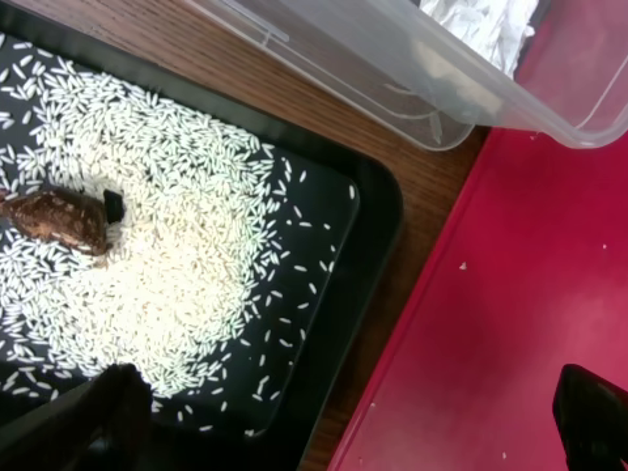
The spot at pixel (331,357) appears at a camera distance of 22.8 cm.
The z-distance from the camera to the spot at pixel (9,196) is 20.8 cm.
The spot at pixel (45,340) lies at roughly 22.3 cm from the camera.
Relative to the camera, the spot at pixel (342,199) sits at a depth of 23.4 cm.
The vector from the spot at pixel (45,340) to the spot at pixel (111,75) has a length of 13.4 cm.
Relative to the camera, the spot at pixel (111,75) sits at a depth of 20.4 cm.
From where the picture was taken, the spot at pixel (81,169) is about 20.9 cm away.
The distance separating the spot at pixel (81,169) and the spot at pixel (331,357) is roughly 15.4 cm.
